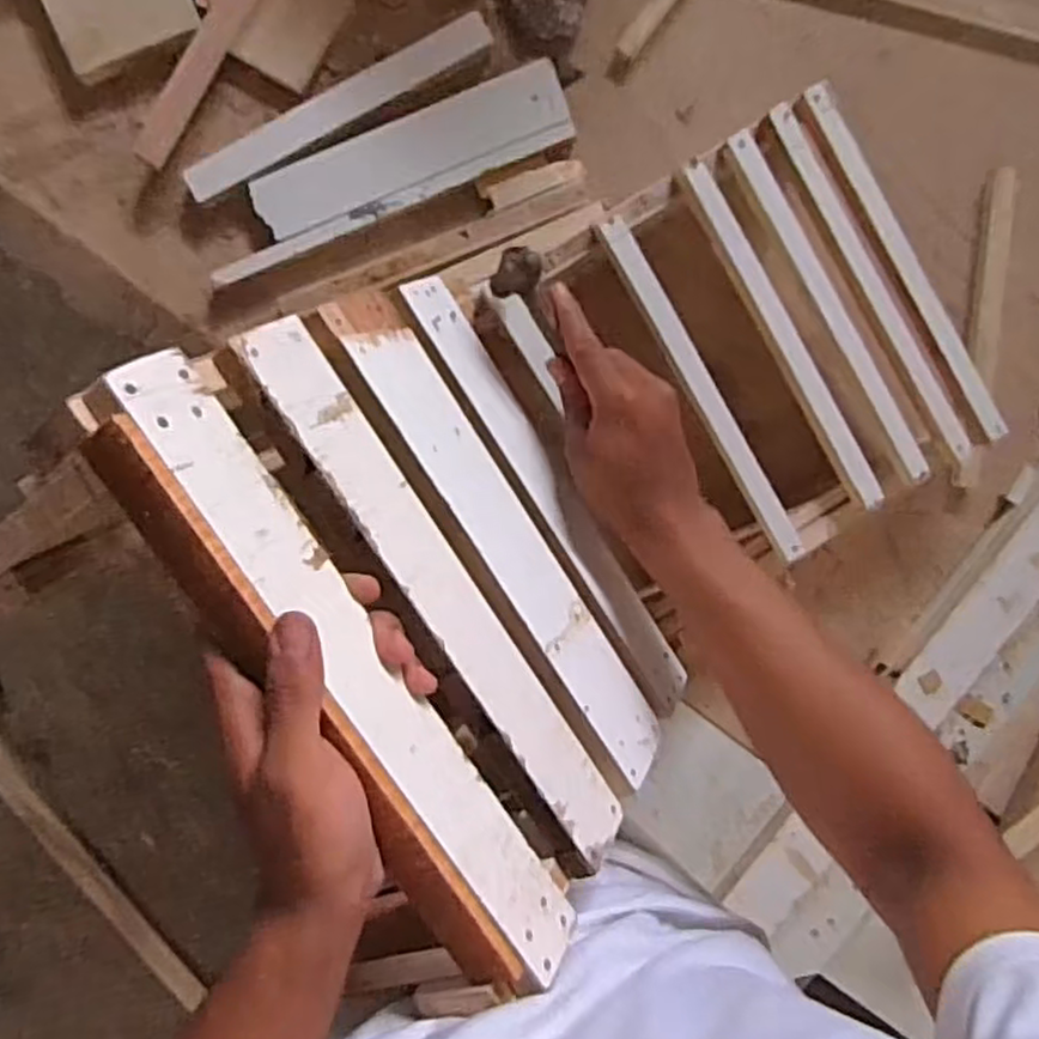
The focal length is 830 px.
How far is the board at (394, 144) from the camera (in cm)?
63.8
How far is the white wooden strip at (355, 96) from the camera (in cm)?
61.7
